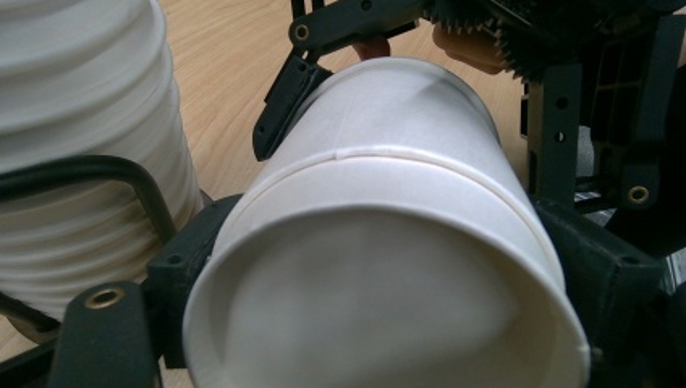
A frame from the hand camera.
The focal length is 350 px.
Input: what depth is the point at (240,115) at
Output: Roughly 27.4 cm
Input: please estimate depth for the point at (167,206)
Output: Roughly 12.6 cm
Input: depth from camera for the point at (78,152)
Output: Roughly 8.6 cm
Input: What's the depth of the point at (455,71) in this frame?
Output: Roughly 35.6 cm
Input: Checking: how far is the point at (207,147) from my camera right now?
Output: Roughly 24.9 cm
Input: If I'm looking through this camera, how far away is the point at (193,39)?
Output: Roughly 31.8 cm
Input: In this picture, how far from the camera is the point at (224,207)?
Output: Roughly 9.1 cm
Input: Not the pixel distance, the real one: how far is the point at (193,39) from the point at (167,206)?
Output: Roughly 25.2 cm
